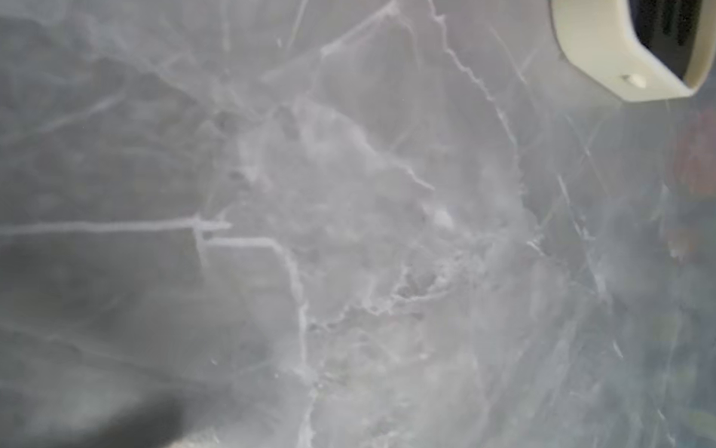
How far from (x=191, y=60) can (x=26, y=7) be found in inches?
1.23

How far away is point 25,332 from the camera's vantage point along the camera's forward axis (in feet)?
0.251

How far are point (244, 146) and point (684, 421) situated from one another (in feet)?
1.344

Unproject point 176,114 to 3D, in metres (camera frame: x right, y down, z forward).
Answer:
(-0.036, -0.020, 0.098)

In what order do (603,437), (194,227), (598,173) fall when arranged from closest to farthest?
(194,227), (598,173), (603,437)

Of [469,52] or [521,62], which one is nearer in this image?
[469,52]

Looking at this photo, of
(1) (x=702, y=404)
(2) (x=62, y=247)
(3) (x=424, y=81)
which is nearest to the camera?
(2) (x=62, y=247)

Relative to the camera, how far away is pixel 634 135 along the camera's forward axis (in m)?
0.278

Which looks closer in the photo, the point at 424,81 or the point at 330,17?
the point at 330,17

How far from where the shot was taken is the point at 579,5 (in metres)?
0.202

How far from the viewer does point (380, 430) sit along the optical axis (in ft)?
0.496

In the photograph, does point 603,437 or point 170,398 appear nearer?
point 170,398

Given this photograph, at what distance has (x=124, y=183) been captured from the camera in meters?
0.090

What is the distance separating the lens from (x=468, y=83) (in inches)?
6.79

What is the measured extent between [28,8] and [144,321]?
2.18 inches

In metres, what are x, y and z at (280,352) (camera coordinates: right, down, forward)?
(-0.019, 0.030, 0.120)

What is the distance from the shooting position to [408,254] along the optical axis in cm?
15.6

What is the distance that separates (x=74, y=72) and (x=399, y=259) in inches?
3.89

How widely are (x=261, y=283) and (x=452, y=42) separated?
0.092 meters

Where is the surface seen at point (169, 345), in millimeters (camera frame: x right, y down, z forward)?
(-39, 24, 97)

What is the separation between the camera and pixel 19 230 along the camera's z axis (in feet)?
0.249

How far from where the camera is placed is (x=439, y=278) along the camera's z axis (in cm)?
16.9

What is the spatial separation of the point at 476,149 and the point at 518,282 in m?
0.056
